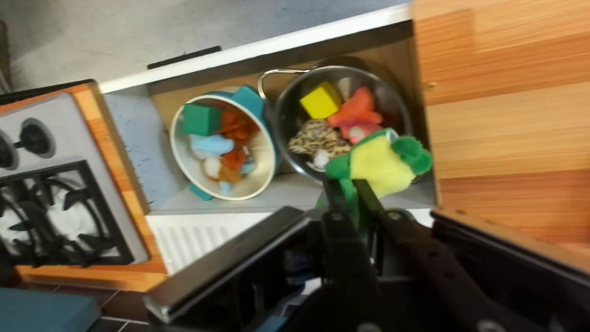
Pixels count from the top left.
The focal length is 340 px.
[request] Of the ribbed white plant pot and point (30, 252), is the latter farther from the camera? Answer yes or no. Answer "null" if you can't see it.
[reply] null
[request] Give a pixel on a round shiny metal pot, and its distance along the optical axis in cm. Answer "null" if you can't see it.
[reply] (391, 104), 31 centimetres
